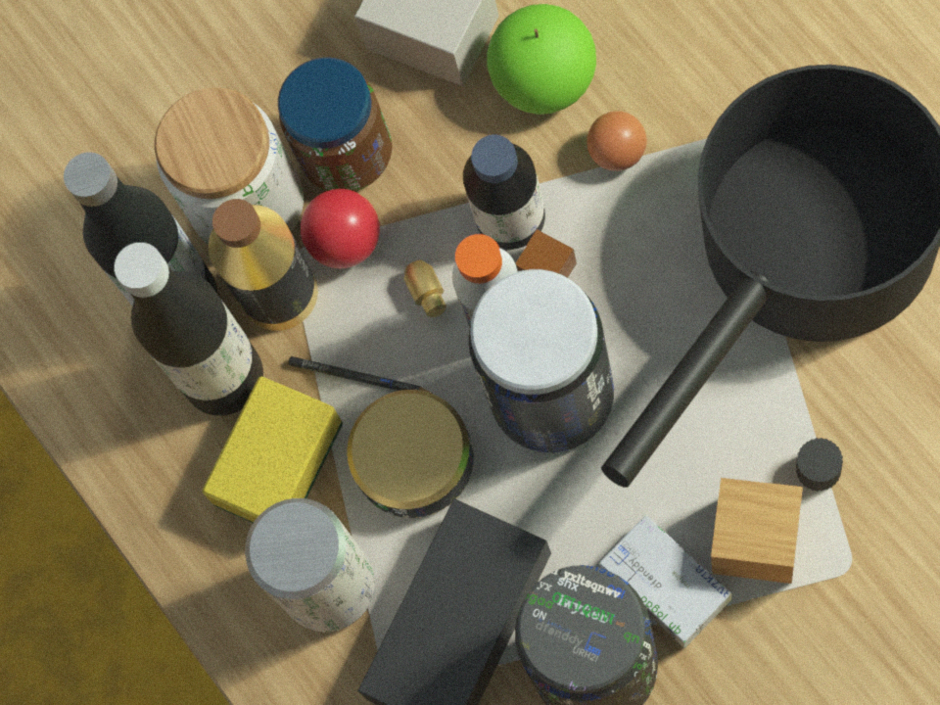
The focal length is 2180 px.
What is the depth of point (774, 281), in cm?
153.4
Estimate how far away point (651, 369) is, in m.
1.529
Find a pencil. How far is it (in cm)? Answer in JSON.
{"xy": [352, 375], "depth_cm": 154.7}
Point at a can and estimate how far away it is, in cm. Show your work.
Pixel: (410, 453)
Edge pixels: (381, 396), (438, 510)
Span in pixels = sqrt((438 - 381)^2 + (510 - 396)^2) = 127 px
Physical span: about 8.8 cm
Distance from the camera = focal length * physical span / span in pixels = 2180 * 8.8 / 127 = 151.1 cm
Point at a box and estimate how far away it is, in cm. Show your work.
Pixel: (456, 612)
Edge pixels: (405, 594), (506, 644)
Span in pixels = sqrt((506 - 405)^2 + (644 - 594)^2) = 113 px
Physical span: about 7.5 cm
Distance from the camera = focal length * physical span / span in pixels = 2180 * 7.5 / 113 = 144.7 cm
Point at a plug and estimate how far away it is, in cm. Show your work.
Pixel: (425, 288)
Edge pixels: (412, 262), (438, 314)
Span in pixels = sqrt((438 - 412)^2 + (314 - 262)^2) = 58 px
Physical span: about 4.2 cm
Distance from the camera = focal length * physical span / span in pixels = 2180 * 4.2 / 58 = 157.9 cm
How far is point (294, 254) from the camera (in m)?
1.494
